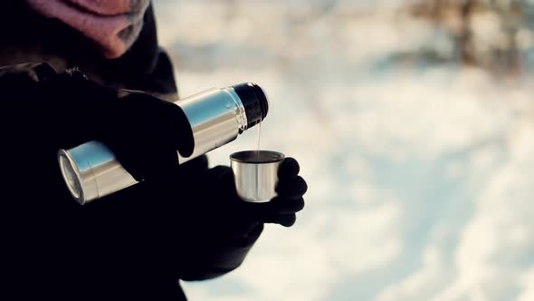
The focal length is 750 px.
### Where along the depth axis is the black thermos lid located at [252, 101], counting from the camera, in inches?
Roughly 32.9 inches from the viewpoint.

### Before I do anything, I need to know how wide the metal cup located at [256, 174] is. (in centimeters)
It measures about 5.9 centimeters.

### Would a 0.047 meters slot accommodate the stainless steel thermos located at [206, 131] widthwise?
No

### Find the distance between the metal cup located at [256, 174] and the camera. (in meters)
Close to 0.852 meters.

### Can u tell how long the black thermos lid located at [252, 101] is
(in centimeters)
I'd put the black thermos lid located at [252, 101] at 4.7 centimeters.

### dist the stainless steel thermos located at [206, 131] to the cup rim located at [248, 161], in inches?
approx 2.9 inches

